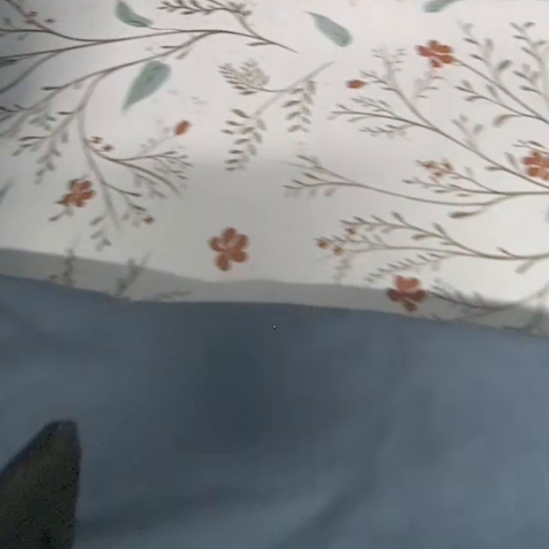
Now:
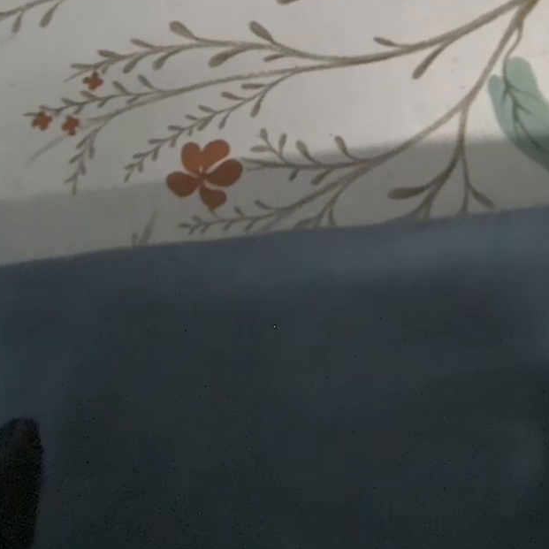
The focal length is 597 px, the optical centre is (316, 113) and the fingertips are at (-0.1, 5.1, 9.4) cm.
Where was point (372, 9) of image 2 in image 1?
[498, 233]
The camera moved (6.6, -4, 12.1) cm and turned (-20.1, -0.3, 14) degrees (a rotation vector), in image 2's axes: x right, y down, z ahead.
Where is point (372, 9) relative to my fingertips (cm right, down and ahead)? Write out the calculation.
Match in image 1: (498, 233)
Lens distortion: small
With the camera's turn undone = (498, 233) rotated by (20.1, 0.3, -14) degrees = (500, -25)
Parallax in x = 500 − 372 = 128 px
Pixels from centre = 500 − 316 = 184 px
Depth = (focal length × move right − pixels from centre × move ahead) ÷ parallax = (597 × 6.6 − 184 × 12.1) ÷ 128 = (3940.2 − 2226.4) ÷ 128 = 1713.8 ÷ 128 = 13.4 cm
Right of the camera = (x − centre x) × depth ÷ focal length = (372 − 316) × 13.4 ÷ 597 = 1.3 cm
Down from the camera = (y − centre y) × depth ÷ focal length = (9 − 113) × 13.4 ÷ 597 = -2.3 cm
Offset = (right, down, depth) − fingertips = (1.3, -2.3, 13.4) − (-0.1, 5.1, 9.4) = (1.4, -7.4, 4.0) cm
Between the fingers? no
